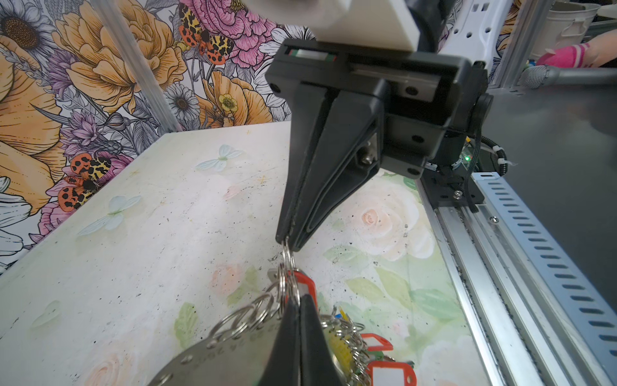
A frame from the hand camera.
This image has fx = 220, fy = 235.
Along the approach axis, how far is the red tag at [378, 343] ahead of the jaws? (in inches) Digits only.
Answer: 2.5
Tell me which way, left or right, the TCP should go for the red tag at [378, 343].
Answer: right
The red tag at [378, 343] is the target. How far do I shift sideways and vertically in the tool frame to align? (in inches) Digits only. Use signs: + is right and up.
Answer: 3.1, -5.5
